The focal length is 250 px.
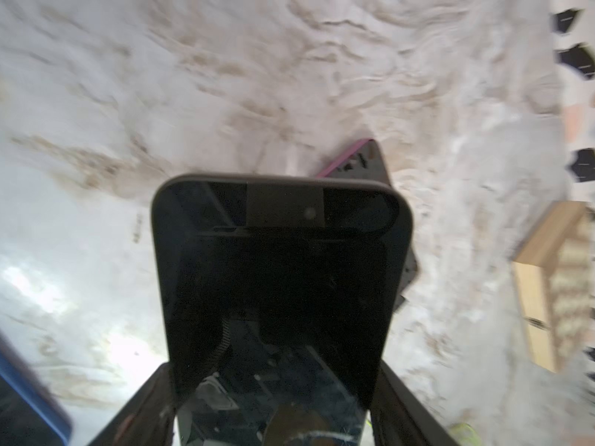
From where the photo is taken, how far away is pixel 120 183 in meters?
0.134

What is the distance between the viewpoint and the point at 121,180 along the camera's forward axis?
0.134m

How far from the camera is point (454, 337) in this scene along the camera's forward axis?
334 mm

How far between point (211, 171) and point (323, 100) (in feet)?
0.316

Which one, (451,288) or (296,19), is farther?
(451,288)

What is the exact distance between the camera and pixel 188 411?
0.084 m

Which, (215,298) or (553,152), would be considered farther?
(553,152)

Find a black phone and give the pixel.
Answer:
(277, 270)

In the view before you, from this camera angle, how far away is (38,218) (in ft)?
0.389

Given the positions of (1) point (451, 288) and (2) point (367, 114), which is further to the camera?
(1) point (451, 288)

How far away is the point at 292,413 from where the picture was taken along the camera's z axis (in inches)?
3.54

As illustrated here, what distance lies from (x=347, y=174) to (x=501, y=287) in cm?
31.8

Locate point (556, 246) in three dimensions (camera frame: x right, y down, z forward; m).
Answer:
(0.329, 0.029, 0.353)

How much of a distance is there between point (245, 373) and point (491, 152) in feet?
1.124

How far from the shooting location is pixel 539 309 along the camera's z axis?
1.232ft

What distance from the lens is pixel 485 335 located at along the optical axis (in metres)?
0.372

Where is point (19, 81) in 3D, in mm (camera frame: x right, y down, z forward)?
(-132, -63, 109)

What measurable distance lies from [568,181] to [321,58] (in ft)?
1.534
